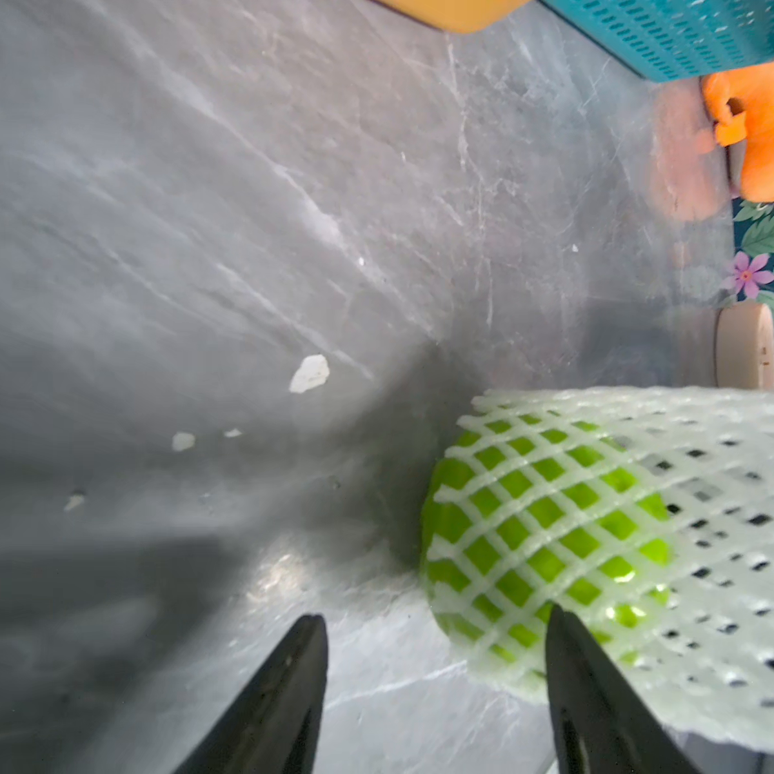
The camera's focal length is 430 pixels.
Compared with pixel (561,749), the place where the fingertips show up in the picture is higher.
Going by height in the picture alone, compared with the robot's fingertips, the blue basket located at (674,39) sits higher.
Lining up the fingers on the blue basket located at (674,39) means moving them 137 mm right and 147 mm up.
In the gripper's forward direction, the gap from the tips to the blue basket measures 256 mm.
